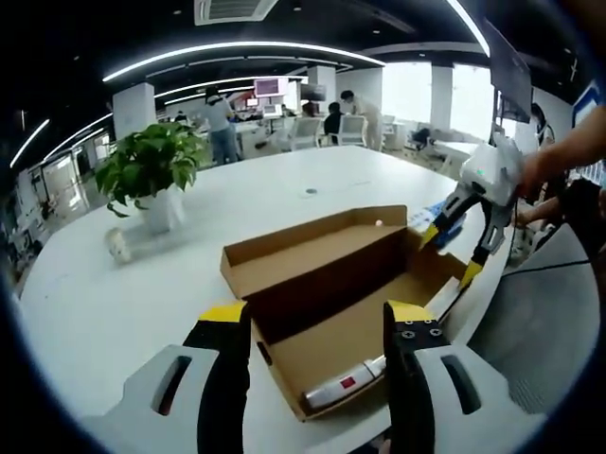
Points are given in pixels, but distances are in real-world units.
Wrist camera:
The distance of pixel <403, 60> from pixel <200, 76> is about 236.5 inches.
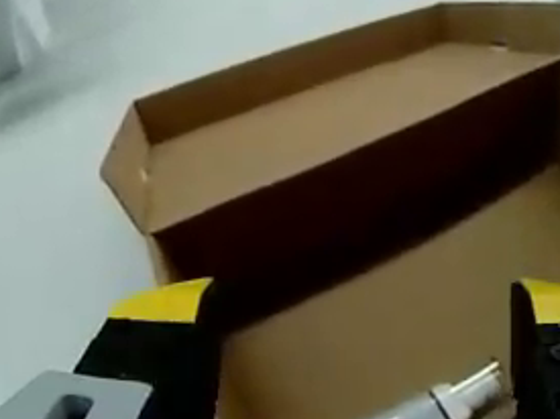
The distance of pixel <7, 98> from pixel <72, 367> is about 14.2 inches.
